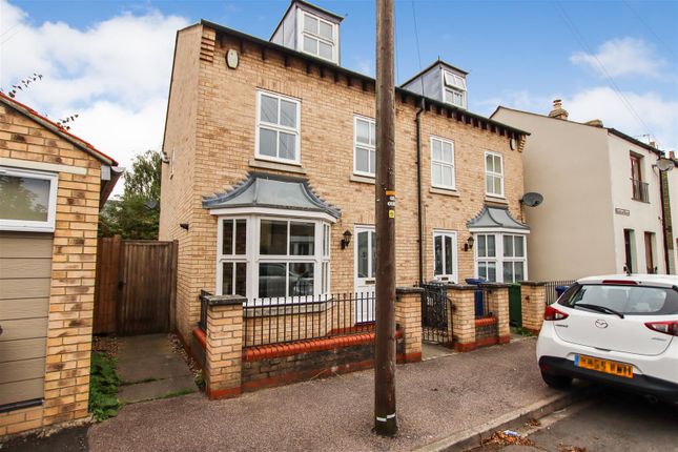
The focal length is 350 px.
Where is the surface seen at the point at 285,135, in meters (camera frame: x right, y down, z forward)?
(-1.18, -2.00, 7.72)

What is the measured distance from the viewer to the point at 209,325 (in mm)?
4293

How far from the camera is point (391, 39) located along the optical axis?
3662 millimetres

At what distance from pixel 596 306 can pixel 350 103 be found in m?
6.64

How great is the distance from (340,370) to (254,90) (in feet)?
18.8

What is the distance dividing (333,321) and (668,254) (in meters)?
14.3

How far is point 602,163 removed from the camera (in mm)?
11266

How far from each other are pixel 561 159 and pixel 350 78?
8379 mm

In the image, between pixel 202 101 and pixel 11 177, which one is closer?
pixel 11 177

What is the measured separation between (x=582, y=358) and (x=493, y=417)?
1338mm

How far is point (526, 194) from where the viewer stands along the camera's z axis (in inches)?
484

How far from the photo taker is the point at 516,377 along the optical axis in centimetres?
518

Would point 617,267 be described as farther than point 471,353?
Yes

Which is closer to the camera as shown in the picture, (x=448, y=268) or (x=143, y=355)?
(x=143, y=355)

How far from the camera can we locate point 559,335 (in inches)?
177

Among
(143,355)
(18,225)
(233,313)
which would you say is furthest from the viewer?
(143,355)

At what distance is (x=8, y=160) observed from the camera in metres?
3.40

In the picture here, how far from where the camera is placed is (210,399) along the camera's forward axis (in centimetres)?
423

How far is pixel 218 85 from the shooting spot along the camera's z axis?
6.93m

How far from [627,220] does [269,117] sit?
39.1 ft

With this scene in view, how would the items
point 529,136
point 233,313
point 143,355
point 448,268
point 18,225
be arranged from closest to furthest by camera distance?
point 18,225 → point 233,313 → point 143,355 → point 448,268 → point 529,136

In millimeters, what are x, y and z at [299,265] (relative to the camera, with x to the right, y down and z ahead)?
(-764, 754, 6699)

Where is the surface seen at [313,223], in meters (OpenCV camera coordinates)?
(-0.49, -0.05, 6.87)
